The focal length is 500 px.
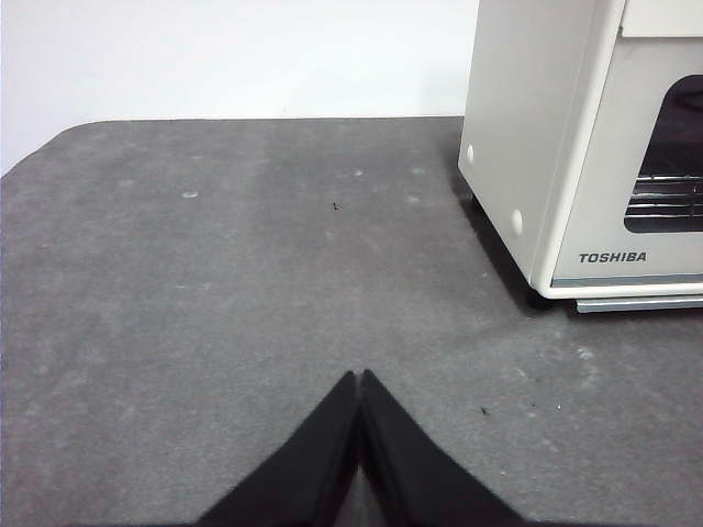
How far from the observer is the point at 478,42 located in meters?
0.406

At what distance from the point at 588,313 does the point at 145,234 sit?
356mm

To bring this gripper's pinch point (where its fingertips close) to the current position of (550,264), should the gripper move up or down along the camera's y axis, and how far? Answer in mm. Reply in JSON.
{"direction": "up", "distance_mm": 30}

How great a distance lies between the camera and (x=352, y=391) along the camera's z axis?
0.110m

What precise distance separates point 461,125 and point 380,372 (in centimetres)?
48.8

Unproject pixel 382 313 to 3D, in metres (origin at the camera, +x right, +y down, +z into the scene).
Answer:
(0.016, 0.034, 0.340)

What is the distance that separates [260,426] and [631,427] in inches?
7.56

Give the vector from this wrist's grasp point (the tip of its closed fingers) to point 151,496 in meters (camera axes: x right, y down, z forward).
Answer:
(-0.096, 0.076, 0.104)

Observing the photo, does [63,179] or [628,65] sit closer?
[628,65]

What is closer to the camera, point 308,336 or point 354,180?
point 308,336

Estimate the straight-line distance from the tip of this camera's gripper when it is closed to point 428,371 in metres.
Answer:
0.178

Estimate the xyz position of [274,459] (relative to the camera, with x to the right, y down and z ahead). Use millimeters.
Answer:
(-14, 32, 83)

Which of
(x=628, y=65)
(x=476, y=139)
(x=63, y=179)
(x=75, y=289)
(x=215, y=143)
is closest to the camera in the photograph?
(x=628, y=65)

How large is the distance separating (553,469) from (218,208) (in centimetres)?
36.1

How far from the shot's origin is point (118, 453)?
24.7 cm

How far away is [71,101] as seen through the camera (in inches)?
26.76

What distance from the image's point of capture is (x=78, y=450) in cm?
24.8

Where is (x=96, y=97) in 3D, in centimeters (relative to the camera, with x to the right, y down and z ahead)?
(-35.7, -22.7, 67.9)

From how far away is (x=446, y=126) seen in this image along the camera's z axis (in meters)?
0.684

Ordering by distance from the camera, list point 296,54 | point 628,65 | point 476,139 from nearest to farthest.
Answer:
1. point 628,65
2. point 476,139
3. point 296,54

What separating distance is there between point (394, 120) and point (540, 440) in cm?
54.3

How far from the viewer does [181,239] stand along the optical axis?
424mm

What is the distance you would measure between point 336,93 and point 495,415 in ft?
1.812

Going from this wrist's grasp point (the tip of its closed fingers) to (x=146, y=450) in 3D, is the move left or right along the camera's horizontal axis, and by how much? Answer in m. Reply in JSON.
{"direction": "left", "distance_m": 0.106}

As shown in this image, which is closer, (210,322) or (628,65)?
(628,65)

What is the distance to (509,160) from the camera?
1.130 ft

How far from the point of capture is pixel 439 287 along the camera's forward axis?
36.7cm
